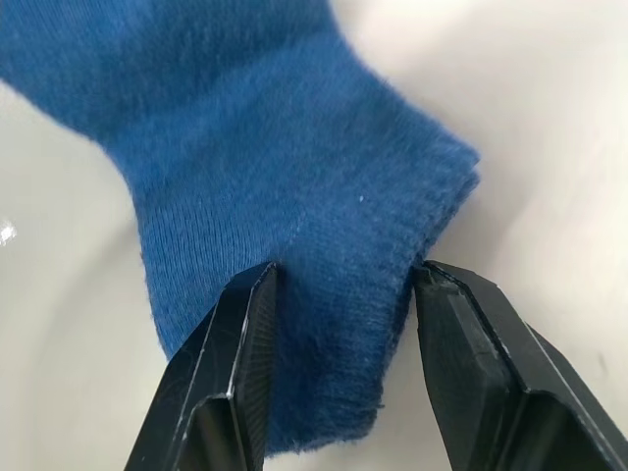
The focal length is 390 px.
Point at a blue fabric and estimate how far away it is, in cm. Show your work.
Pixel: (258, 146)
Edge pixels: (143, 259), (350, 52)
Apparent span = sqrt((350 - 143)**2 + (259 - 52)**2) = 293 px
Real span ~ 7.9 cm
Depth = focal length * real span / apparent span = 390 * 7.9 / 293 = 10.5 cm
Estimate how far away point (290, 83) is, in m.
0.103
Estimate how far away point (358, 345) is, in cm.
8.6
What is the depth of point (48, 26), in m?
0.105
